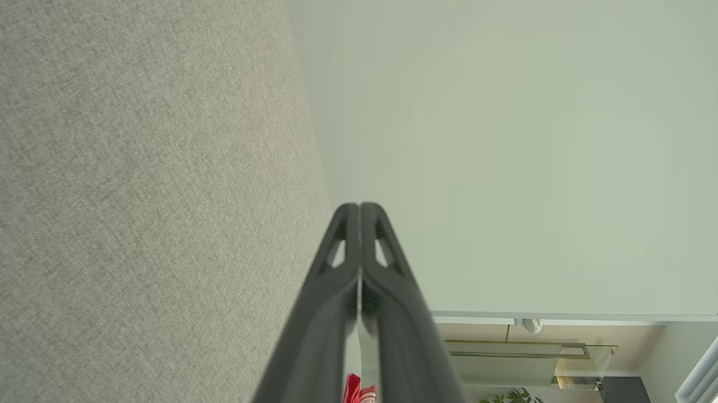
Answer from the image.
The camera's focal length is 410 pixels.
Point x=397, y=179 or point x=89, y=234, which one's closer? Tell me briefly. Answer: Point x=89, y=234 is nearer.
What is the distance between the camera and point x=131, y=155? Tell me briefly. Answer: Its depth is about 16.6 cm.
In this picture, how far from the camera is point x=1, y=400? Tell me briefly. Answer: Maybe 12.4 cm.
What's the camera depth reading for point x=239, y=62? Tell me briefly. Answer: Estimated at 25.2 cm.
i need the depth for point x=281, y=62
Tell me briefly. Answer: 32.0 cm from the camera.
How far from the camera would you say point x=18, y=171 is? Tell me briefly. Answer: Point x=18, y=171 sits about 12.4 cm away.
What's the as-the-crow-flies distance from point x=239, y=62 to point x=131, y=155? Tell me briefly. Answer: Around 11.2 cm, point to point.
